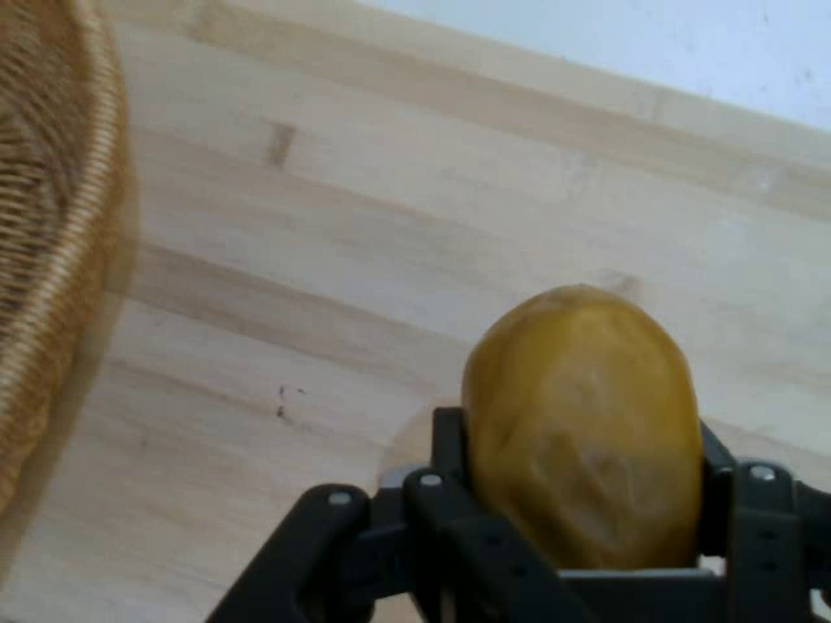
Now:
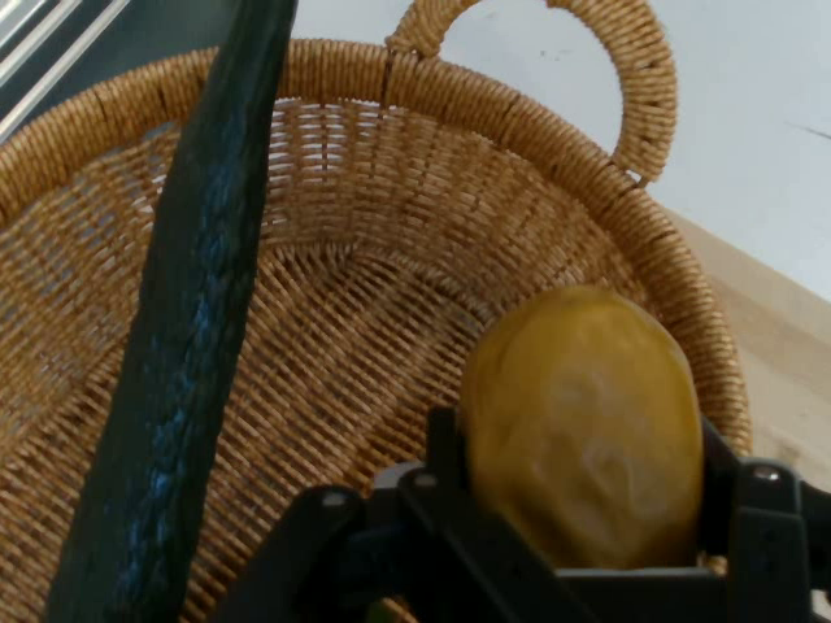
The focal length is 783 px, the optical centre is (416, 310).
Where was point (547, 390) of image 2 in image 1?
moved
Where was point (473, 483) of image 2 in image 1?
moved
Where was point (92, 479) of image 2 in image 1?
out of view
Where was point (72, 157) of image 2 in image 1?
out of view
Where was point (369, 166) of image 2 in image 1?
out of view
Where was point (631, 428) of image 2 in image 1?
moved
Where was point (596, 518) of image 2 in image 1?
moved
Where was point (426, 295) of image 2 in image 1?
out of view
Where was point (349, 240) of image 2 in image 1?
out of view
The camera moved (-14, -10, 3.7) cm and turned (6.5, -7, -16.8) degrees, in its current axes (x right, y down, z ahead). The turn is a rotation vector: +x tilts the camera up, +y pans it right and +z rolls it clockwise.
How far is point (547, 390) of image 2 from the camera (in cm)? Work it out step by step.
Match in image 1: it moved, so can't triangulate
Depth ≈ 14.7 cm
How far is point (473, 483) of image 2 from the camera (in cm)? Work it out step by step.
Match in image 1: it moved, so can't triangulate
Depth ≈ 15.2 cm
